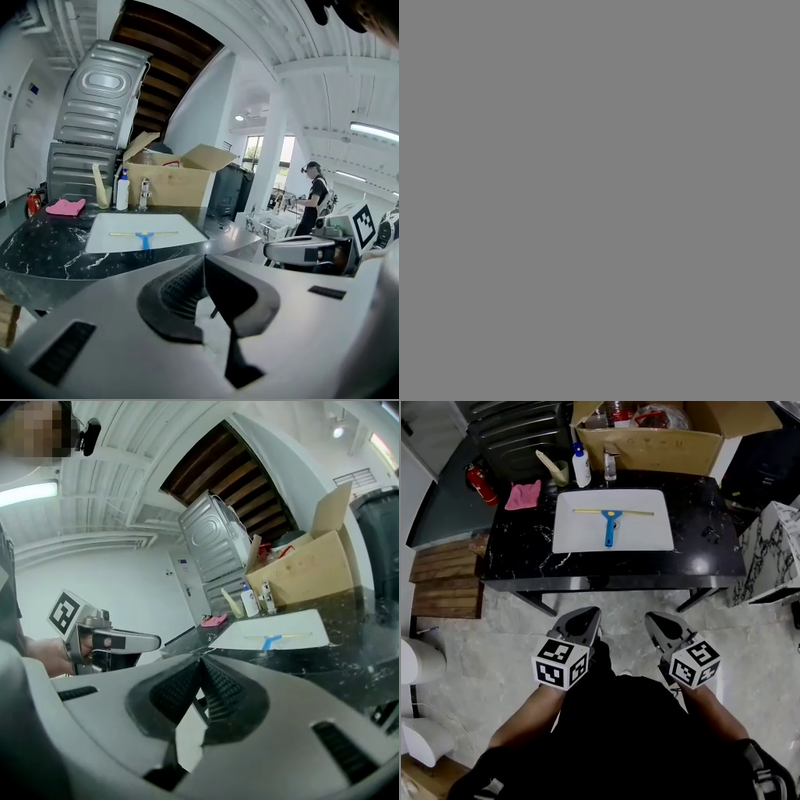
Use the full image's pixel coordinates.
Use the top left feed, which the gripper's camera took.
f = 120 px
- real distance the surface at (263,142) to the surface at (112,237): 1903 millimeters
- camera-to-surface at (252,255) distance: 557 millimeters
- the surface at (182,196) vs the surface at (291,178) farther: The surface at (291,178)
